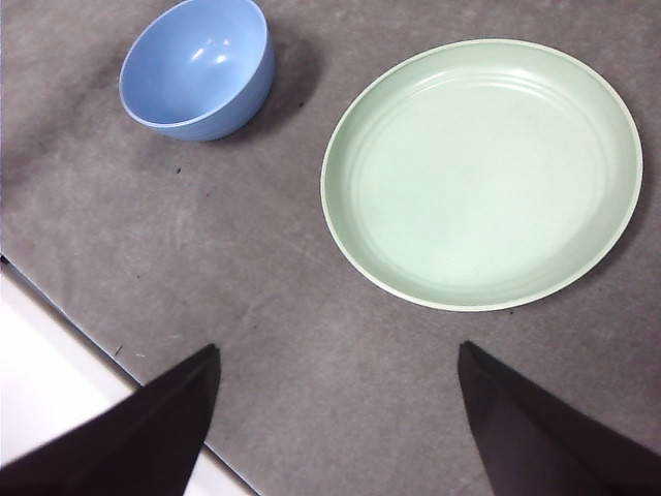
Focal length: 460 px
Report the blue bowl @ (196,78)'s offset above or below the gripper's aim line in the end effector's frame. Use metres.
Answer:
0.061 m up
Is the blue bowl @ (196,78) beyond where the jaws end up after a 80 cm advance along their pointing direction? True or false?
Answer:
false
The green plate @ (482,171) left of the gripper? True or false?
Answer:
false
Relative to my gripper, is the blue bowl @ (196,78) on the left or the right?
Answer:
left
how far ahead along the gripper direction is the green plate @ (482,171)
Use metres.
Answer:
approx. 0.219 m
